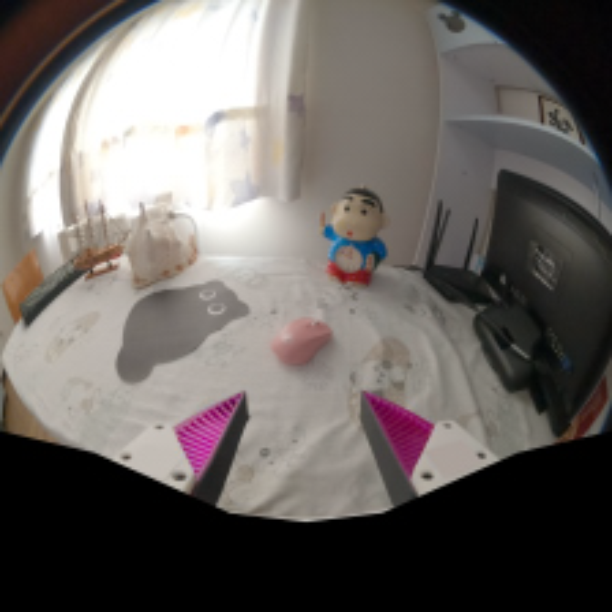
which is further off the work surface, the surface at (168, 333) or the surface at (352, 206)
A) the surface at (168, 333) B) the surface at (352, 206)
B

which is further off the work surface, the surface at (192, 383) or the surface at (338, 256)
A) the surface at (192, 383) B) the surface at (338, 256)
B

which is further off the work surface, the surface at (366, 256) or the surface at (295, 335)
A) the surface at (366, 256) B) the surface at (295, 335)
A

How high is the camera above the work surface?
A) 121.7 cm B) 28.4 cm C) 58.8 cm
B

